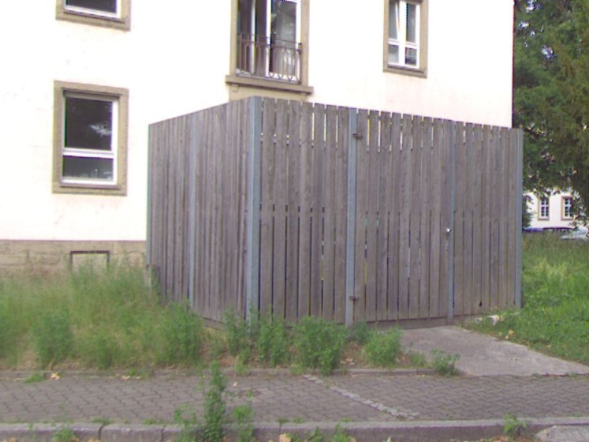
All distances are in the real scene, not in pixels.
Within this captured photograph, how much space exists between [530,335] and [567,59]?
56.7ft

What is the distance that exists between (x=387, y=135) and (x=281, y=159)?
1.47 metres

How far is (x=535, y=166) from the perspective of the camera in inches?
1321

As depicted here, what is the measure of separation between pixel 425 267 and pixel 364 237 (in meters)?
0.99

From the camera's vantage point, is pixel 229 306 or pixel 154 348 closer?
pixel 154 348

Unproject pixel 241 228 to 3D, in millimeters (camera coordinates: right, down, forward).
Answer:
(-564, 75, 8669)

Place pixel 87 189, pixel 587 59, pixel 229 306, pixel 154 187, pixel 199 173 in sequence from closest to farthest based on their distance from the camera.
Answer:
pixel 229 306
pixel 199 173
pixel 154 187
pixel 87 189
pixel 587 59

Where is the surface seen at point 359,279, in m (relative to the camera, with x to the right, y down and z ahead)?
(0.77, 0.66, 9.09)

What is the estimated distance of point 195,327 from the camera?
8.69 m

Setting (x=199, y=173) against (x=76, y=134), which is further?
(x=76, y=134)

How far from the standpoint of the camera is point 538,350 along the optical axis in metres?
8.36

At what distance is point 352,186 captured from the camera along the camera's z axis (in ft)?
29.6

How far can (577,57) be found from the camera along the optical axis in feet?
79.4

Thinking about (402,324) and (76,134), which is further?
(76,134)

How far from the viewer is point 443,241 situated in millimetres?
9694

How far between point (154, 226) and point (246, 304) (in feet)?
10.9

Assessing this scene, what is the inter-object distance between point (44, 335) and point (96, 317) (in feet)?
4.95

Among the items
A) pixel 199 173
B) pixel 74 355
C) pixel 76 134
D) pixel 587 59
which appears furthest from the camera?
pixel 587 59

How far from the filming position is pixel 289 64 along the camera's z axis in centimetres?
2125

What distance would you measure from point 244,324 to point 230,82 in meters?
11.6

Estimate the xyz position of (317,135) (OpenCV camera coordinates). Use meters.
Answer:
(0.27, -0.92, 8.79)

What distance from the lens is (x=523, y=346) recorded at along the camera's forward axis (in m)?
8.45

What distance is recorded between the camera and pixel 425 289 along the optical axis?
955 cm
